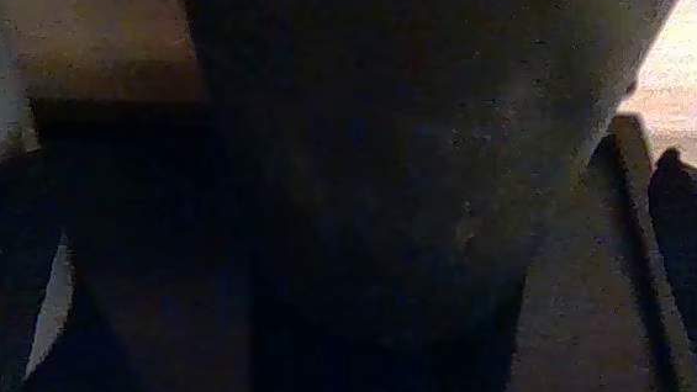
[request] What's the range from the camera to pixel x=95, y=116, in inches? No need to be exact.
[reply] 8 inches
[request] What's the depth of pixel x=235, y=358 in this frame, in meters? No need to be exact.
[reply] 0.16 meters
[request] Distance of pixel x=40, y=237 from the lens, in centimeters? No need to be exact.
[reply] 10 centimeters
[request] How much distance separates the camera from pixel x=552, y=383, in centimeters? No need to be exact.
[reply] 16 centimeters
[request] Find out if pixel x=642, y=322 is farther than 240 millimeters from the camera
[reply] No
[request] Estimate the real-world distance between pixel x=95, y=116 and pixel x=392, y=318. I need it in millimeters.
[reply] 99 millimeters
